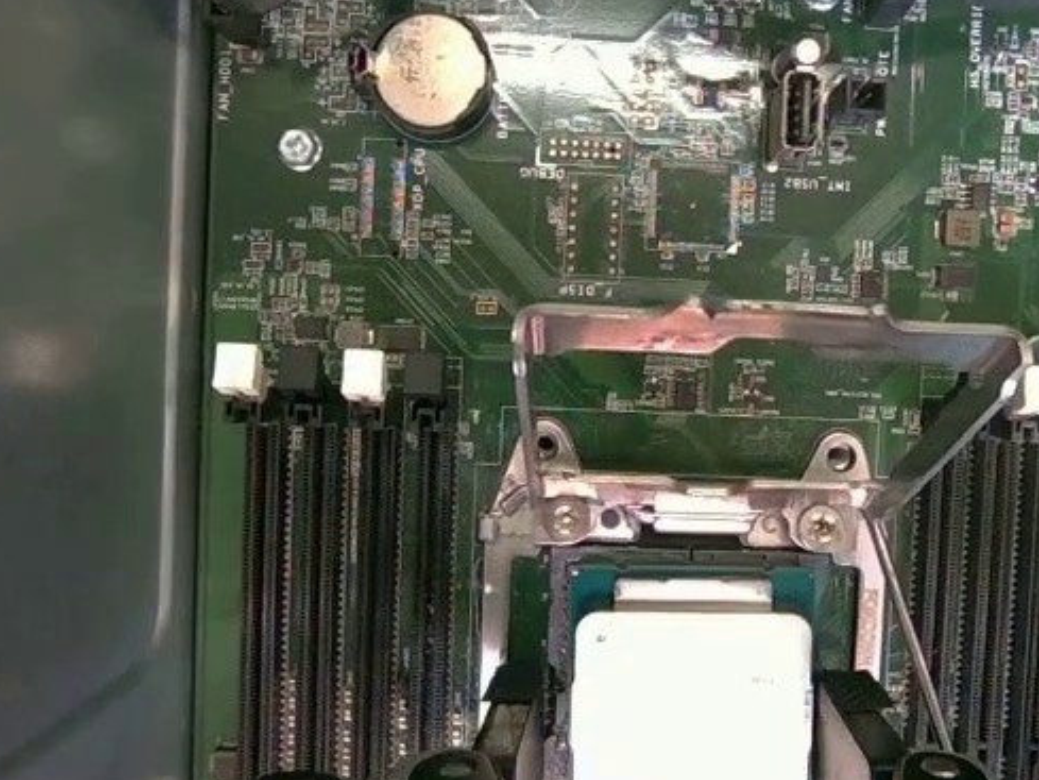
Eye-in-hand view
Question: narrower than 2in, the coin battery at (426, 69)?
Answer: Yes.

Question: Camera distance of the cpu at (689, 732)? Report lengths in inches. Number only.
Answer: 5.8

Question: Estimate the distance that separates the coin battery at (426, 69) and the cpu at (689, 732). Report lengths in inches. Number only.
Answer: 5.0

